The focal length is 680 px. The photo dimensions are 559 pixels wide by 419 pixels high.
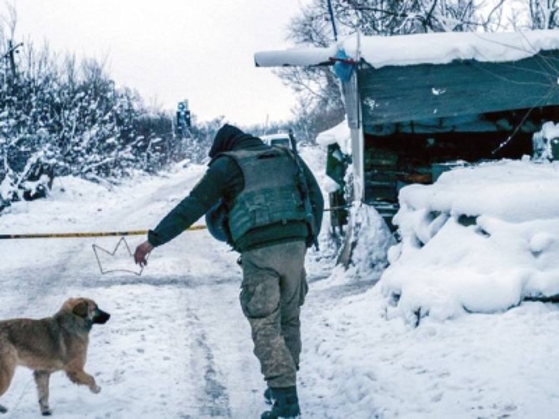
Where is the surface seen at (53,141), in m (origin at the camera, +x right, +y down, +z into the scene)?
(-7.31, -2.20, 22.65)

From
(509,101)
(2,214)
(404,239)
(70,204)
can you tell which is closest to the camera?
(404,239)

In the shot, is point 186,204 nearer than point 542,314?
Yes

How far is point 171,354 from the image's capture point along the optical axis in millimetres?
5858

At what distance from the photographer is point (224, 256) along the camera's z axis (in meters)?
11.7

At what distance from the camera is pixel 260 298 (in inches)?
159

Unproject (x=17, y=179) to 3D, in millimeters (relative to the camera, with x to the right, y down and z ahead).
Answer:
(-7440, -855, 19939)

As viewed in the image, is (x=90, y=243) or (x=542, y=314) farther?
(x=90, y=243)

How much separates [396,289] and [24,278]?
18.2 feet

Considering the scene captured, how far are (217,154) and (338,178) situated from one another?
26.9 feet

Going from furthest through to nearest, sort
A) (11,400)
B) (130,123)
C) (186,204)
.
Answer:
(130,123), (11,400), (186,204)

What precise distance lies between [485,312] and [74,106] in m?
22.4

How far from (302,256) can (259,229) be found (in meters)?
0.35

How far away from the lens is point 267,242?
4033mm

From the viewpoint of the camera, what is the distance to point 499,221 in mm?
6479

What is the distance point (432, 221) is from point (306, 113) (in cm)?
4548

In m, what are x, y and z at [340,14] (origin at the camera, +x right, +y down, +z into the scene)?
(1.79, -5.72, 19.91)

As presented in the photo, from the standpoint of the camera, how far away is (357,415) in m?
4.25

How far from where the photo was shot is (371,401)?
4.38 meters

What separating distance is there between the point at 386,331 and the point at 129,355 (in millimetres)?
2233

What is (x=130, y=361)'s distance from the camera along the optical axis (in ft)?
18.6

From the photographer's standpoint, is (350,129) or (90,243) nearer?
(350,129)

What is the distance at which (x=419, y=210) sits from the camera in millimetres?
7955
